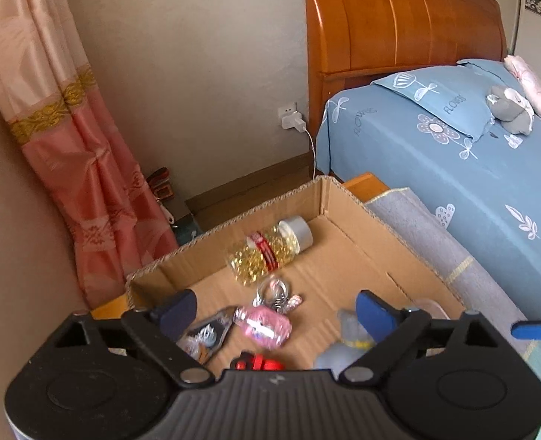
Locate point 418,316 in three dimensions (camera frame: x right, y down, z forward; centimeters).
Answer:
(5.4, 3.5, 8.7)

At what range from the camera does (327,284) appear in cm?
29.2

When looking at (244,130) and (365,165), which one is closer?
(365,165)

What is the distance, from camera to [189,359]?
0.066 metres

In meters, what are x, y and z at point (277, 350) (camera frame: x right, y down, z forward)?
(0.006, 0.125, 0.248)

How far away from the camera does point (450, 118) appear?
70.0 cm

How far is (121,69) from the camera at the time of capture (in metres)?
0.676

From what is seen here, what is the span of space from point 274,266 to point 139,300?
0.142 meters

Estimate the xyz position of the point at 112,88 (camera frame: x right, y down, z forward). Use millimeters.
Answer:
(-492, -410, 697)

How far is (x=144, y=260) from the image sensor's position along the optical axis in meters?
0.648

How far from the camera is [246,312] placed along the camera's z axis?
0.248m

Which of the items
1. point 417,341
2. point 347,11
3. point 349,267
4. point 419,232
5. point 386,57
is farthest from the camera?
point 386,57

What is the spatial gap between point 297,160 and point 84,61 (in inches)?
38.86

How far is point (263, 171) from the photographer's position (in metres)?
1.219

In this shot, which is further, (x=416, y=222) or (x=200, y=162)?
(x=200, y=162)

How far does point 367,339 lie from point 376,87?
0.960 meters

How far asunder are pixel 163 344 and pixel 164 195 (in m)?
0.921

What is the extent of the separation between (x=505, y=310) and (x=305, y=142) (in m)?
1.098

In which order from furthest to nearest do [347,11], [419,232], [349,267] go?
1. [347,11]
2. [419,232]
3. [349,267]

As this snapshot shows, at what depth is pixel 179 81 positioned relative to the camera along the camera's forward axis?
800 millimetres

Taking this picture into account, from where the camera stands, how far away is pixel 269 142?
1.146 meters

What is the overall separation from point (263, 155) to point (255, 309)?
99.4 cm

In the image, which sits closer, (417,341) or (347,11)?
(417,341)
